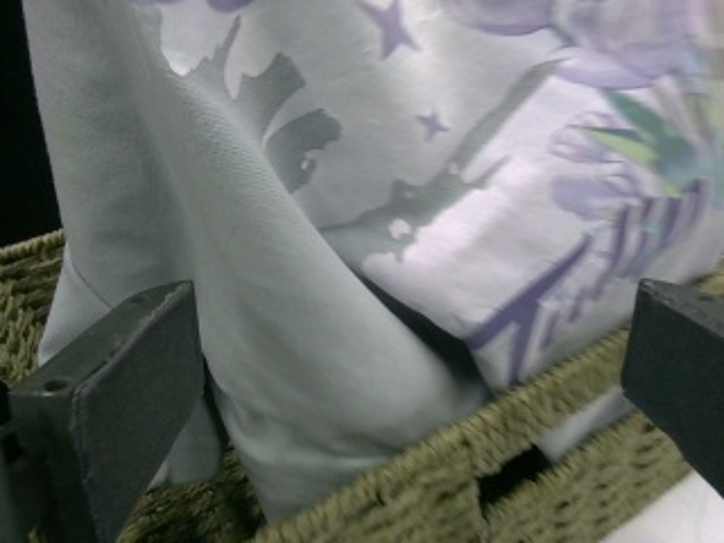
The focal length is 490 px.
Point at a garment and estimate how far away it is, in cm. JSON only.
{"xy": [415, 175], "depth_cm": 11.3}
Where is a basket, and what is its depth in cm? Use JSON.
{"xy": [421, 498], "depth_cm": 12.9}
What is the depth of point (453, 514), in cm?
13.9
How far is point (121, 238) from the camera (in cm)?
12.5
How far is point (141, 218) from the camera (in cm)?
12.4
